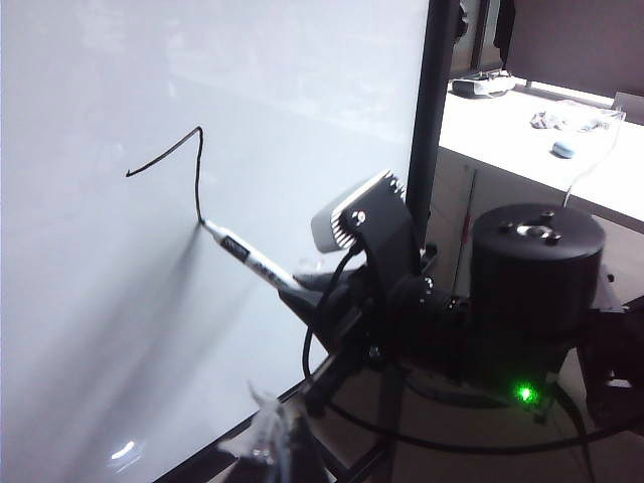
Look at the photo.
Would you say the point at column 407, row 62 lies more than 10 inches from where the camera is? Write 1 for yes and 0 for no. 1
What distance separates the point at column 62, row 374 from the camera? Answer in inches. 14.6
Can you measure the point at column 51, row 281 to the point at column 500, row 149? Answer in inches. 42.0
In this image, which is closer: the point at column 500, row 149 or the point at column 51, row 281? point at column 51, row 281
